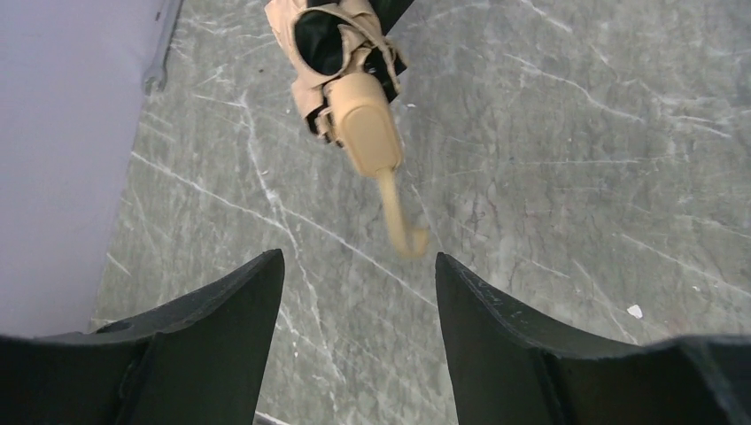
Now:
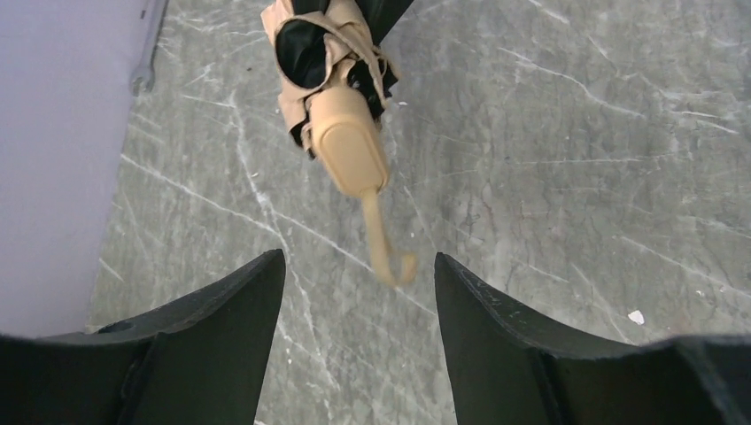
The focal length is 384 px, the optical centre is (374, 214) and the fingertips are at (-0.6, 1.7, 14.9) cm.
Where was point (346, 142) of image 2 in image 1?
[365, 123]
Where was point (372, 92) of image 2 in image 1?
[386, 78]
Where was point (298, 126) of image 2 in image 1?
[314, 112]
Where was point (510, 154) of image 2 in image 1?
[515, 155]
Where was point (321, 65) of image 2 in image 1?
[337, 54]
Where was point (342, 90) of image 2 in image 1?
[360, 76]
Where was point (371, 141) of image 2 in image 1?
[388, 122]
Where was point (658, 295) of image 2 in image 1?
[656, 290]
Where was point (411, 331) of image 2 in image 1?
[416, 325]
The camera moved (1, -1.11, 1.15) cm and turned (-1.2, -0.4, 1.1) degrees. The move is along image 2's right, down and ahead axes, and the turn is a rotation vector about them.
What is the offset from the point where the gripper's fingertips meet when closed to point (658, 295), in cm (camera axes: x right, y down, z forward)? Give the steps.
Match in image 1: (656, 290)
Lens distortion: small
Corrected for the turn = (656, 290) rotated by (1.2, 0.4, -1.1) degrees = (660, 277)
Parallax in y = 277 − 295 = -18 px
Pixels from centre = 277 − 214 = 63 px
Depth = (focal length × move down − pixels from centre × move ahead) ÷ parallax = (384 × (-1.11) − 63 × 1.15) ÷ (-18) = (-426.24 − 72.45) ÷ (-18) = -498.69 ÷ (-18) = 27.7 cm
Right of the camera ≈ 20.8 cm
Down from the camera ≈ 5.9 cm
Offset = (right, down, depth) − fingertips = (20.8, 5.9, 27.7) − (-0.6, 1.7, 14.9) = (21.4, 4.2, 12.8) cm
Is that point where the fingertips would close? no
